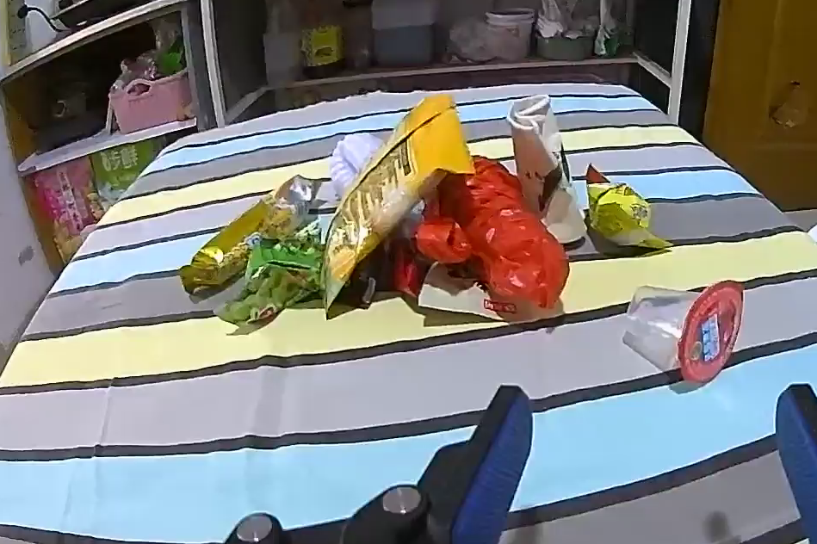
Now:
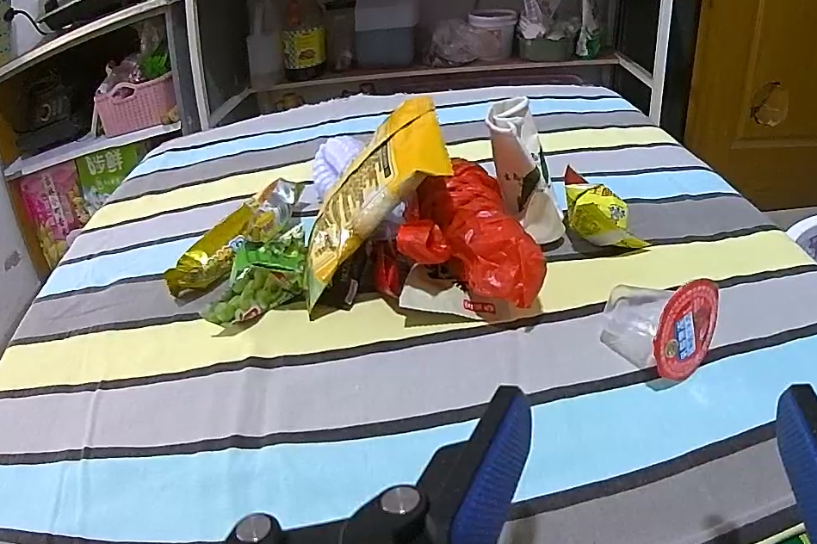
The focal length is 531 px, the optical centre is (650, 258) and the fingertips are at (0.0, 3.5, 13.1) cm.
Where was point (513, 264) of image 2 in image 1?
[536, 264]
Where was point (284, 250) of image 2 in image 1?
[300, 247]
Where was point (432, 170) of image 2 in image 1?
[453, 168]
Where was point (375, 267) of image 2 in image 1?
[394, 265]
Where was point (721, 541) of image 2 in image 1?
out of view
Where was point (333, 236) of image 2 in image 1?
[351, 233]
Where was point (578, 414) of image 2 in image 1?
[602, 416]
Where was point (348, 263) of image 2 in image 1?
[366, 262]
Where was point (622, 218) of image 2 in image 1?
[644, 217]
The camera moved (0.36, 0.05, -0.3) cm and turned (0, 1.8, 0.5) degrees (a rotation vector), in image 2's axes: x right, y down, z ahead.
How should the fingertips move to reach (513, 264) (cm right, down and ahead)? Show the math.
Same point in image 1: (536, 264)
Lens distortion: small
Corrected for the turn = (536, 264) rotated by (0, -1.8, -0.5) degrees = (518, 265)
Shift in x = 518 - 513 = 5 px, too small to triangulate
Depth ≈ 23.4 cm
Right of the camera ≈ -6.2 cm
Down from the camera ≈ 0.3 cm
Offset = (right, down, depth) - fingertips = (-6.2, 0.3, 23.4) - (0.0, 3.5, 13.1) = (-6.2, -3.2, 10.3) cm
Between the fingers? no
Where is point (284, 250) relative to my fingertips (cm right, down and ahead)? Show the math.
Same point in image 1: (300, 247)
Lens distortion: too large to triangulate
Depth ≈ 24.6 cm
Right of the camera ≈ -20.6 cm
Down from the camera ≈ -0.4 cm
Offset = (right, down, depth) - fingertips = (-20.6, -0.4, 24.6) - (0.0, 3.5, 13.1) = (-20.6, -3.9, 11.5) cm
Between the fingers? no
